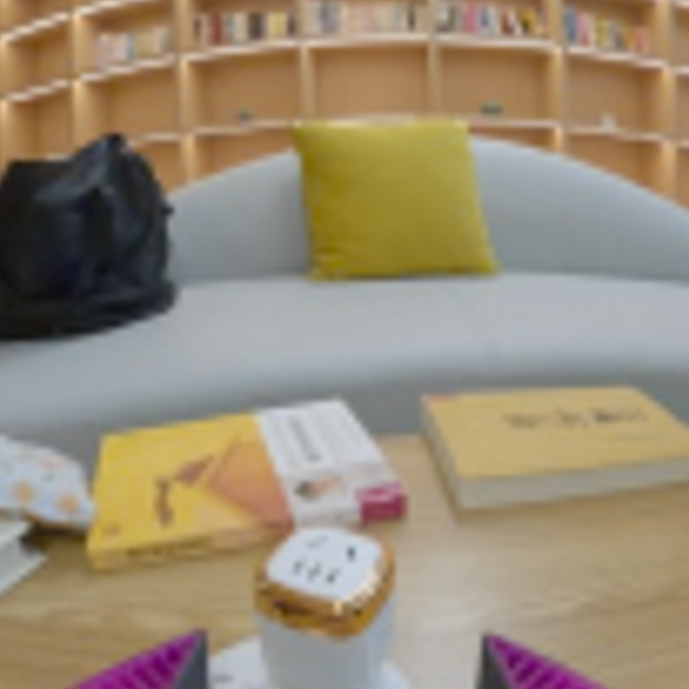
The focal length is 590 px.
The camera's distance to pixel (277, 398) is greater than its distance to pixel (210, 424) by 31cm.
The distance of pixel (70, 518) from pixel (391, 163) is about 104cm.
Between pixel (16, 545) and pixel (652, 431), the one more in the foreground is pixel (16, 545).
